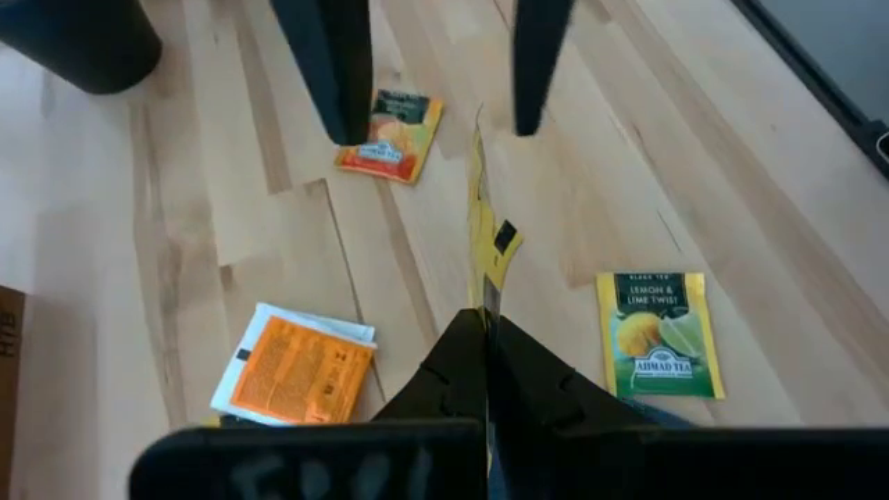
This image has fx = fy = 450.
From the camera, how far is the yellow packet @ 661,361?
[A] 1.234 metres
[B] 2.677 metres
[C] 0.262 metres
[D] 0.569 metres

C

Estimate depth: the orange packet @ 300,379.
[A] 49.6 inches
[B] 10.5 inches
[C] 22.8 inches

B

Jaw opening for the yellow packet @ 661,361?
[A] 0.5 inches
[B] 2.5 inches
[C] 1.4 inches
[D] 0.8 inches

B

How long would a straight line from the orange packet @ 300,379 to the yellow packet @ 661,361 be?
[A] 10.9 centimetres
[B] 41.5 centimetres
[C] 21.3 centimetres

C

